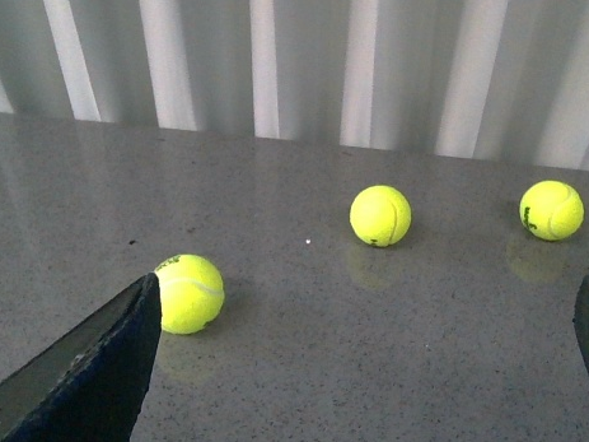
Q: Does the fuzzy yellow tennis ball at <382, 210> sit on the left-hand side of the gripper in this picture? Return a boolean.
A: False
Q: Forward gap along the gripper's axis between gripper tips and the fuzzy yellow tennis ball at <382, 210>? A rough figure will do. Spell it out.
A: Three hundred seventy-five millimetres.
